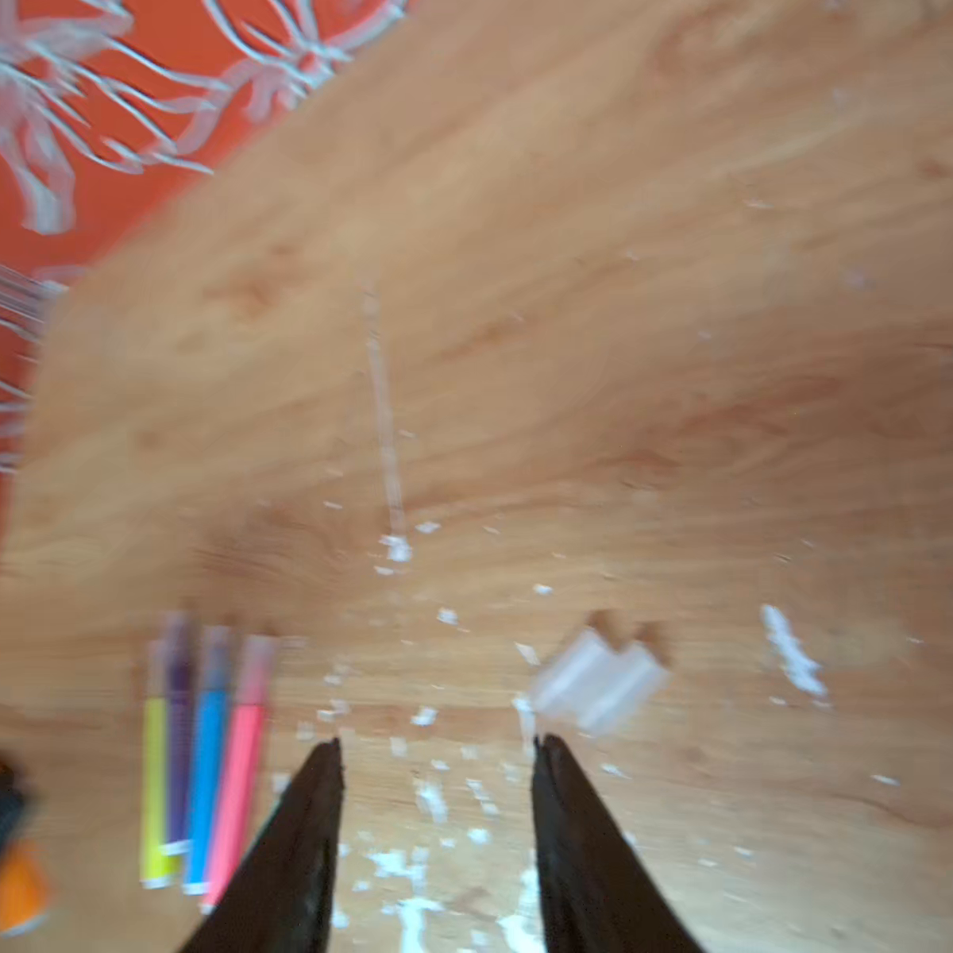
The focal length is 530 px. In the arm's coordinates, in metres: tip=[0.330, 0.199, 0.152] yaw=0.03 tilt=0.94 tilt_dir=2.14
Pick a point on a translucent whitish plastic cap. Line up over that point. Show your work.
Translucent whitish plastic cap: pixel (592, 683)
Spot straight below the gripper: (642, 696)
Error right in the image ≈ -0.019 m
Error up in the image ≈ 0.004 m
Image right, in the arm's axes = (cos(yaw), sin(yaw)) = (cos(0.03), sin(0.03)) = (1.000, 0.030)
Image up, in the arm's axes = (-sin(yaw), cos(yaw)) = (-0.030, 1.000)
Move = error right × image right + error up × image up = -0.019 × (1.000, 0.030) + 0.004 × (-0.030, 1.000) = (-0.019, 0.003) m
New position = tip + move = (0.330, 0.199) + (-0.019, 0.003) = (0.311, 0.202) m
Distance to move = √((-0.019)² + 0.003²) = 0.019 m
Already lined up (within 0.02 m)? 0.019 < 0.02, so yes
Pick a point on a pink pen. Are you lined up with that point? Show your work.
Pink pen: pixel (237, 785)
Spot straight below the gripper: (642, 696)
Error right in the image ≈ -0.222 m
Error up in the image ≈ -0.051 m
Image right, in the arm's axes = (cos(yaw), sin(yaw)) = (cos(0.03), sin(0.03)) = (1.000, 0.030)
Image up, in the arm's axes = (-sin(yaw), cos(yaw)) = (-0.030, 1.000)
Move = error right × image right + error up × image up = -0.222 × (1.000, 0.030) + (-0.051) × (-0.030, 1.000) = (-0.220, -0.058) m
New position = tip + move = (0.330, 0.199) + (-0.220, -0.058) = (0.110, 0.141) m
Distance to move = √((-0.220)² + (-0.058)²) = 0.228 m
Lined up (within 0.02 m)? 0.228 ≥ 0.02, so no
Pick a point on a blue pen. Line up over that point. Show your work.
Blue pen: pixel (215, 637)
Spot straight below the gripper: (642, 696)
Error right in the image ≈ -0.254 m
Error up in the image ≈ 0.023 m
Image right, in the arm's axes = (cos(yaw), sin(yaw)) = (cos(0.03), sin(0.03)) = (1.000, 0.030)
Image up, in the arm's axes = (-sin(yaw), cos(yaw)) = (-0.030, 1.000)
Move = error right × image right + error up × image up = -0.254 × (1.000, 0.030) + 0.023 × (-0.030, 1.000) = (-0.255, 0.015) m
New position = tip + move = (0.330, 0.199) + (-0.255, 0.015) = (0.075, 0.214) m
Distance to move = √((-0.255)² + 0.015²) = 0.255 m
Already lined up (within 0.02 m)? 0.255 ≥ 0.02, so no
